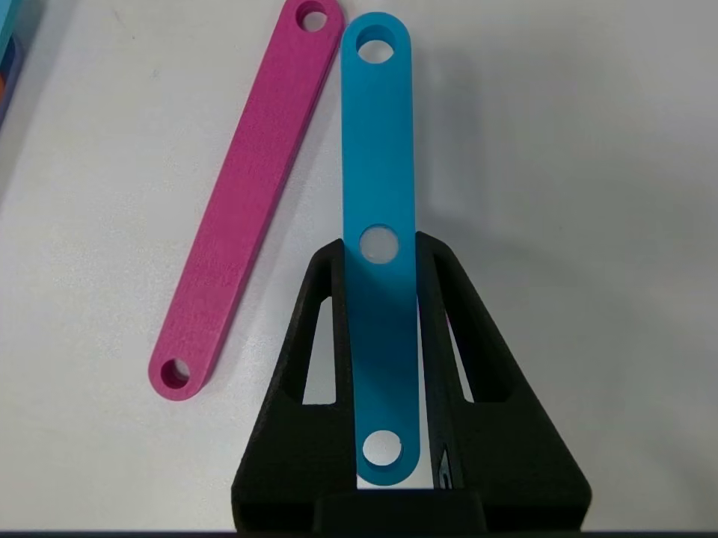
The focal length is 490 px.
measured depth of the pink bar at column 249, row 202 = 5.6 in
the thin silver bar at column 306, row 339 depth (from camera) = Not visible
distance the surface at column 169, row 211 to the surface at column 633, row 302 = 5.6 in
